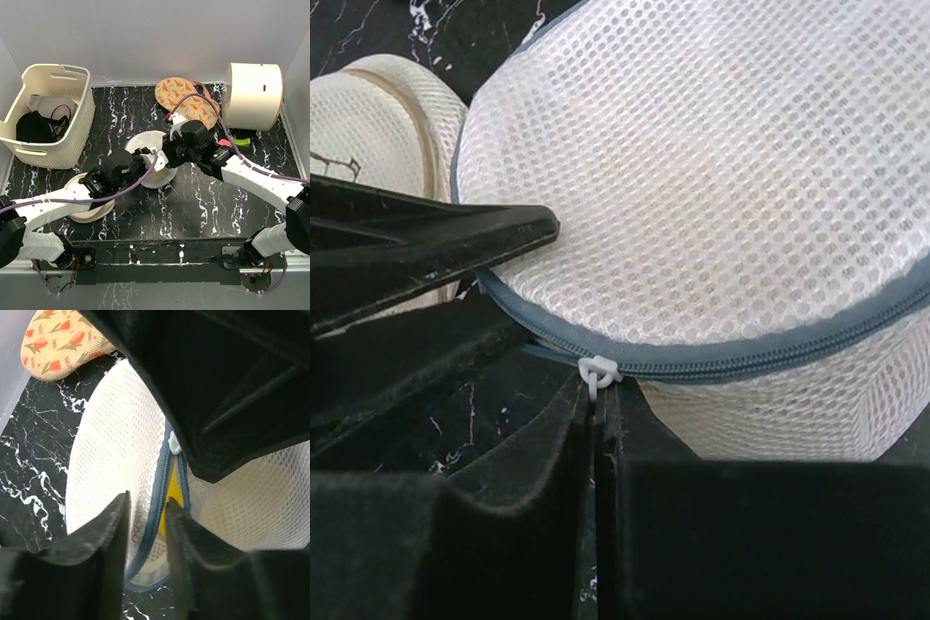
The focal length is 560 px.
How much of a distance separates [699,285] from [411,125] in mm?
268

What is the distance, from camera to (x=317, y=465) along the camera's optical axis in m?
0.115

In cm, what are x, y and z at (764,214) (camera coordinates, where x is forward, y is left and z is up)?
(13.2, -3.4, 2.2)

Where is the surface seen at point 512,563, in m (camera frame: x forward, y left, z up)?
(0.050, 0.010, -0.023)

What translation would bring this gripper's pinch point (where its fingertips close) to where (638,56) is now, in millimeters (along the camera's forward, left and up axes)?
(12, -11, 92)

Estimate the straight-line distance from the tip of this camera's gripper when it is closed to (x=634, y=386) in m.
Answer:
0.026

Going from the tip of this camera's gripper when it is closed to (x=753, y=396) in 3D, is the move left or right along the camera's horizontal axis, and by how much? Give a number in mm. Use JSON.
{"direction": "right", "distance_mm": 40}

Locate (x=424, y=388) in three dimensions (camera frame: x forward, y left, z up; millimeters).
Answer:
(130, 45, -18)

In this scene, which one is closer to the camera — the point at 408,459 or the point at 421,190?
the point at 421,190

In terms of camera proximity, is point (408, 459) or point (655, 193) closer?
point (655, 193)

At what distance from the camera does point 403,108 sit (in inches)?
13.15

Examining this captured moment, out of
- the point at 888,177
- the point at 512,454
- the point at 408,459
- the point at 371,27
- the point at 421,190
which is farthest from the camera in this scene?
the point at 371,27

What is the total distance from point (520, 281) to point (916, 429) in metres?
0.196

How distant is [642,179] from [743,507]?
122mm

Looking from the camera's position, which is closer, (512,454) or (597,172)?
(512,454)

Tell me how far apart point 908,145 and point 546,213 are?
8.7 centimetres

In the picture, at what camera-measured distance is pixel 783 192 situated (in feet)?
0.430

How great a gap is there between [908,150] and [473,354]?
113 mm

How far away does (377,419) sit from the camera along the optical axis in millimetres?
124

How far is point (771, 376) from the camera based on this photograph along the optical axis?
0.131m

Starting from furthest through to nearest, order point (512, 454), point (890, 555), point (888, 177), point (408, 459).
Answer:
1. point (408, 459)
2. point (888, 177)
3. point (512, 454)
4. point (890, 555)

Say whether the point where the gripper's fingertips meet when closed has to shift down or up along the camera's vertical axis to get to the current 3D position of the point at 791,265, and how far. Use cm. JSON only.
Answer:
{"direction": "up", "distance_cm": 2.9}

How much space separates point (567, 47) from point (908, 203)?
0.109 metres

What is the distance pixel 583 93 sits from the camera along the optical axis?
0.162 meters

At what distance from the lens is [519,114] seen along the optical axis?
0.165 metres

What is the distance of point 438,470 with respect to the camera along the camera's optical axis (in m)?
0.346

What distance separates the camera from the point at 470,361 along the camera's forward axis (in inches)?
5.42
